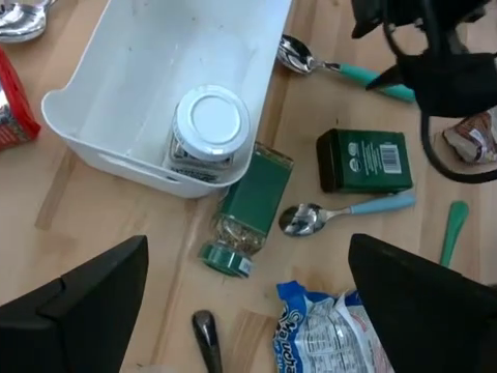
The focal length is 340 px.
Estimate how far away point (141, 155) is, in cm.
29.1
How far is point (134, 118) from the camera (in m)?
0.297
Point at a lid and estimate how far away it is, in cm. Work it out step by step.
Position in the image: (212, 124)
Endpoints: (184, 96), (237, 149)
Span in pixels = sqrt((237 - 184)^2 + (149 - 96)^2) = 75 px
True span: about 4.4 cm
Depth = focal length * true span / span in pixels = 340 * 4.4 / 75 = 19.9 cm
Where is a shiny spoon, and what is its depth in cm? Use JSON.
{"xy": [295, 57], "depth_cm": 34.4}
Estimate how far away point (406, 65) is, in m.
0.272
